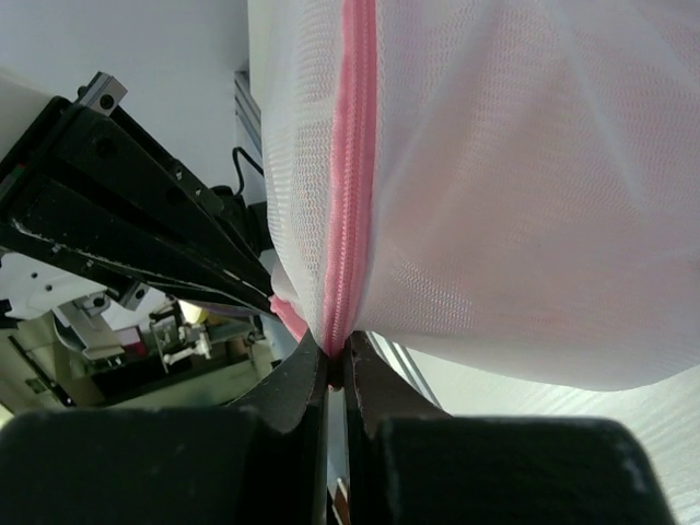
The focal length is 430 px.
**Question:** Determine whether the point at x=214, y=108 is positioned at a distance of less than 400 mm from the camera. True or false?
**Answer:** false

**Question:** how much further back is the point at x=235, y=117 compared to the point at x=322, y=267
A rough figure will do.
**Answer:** around 652 mm

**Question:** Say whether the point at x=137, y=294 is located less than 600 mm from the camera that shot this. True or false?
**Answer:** true

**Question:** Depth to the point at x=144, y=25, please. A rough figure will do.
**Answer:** around 595 mm

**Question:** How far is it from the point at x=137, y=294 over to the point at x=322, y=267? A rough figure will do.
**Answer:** around 158 mm

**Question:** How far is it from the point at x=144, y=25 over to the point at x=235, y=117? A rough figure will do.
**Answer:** around 203 mm

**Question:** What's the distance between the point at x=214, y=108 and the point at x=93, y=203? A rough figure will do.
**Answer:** around 641 mm

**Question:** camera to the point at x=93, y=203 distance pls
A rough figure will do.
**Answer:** around 163 mm

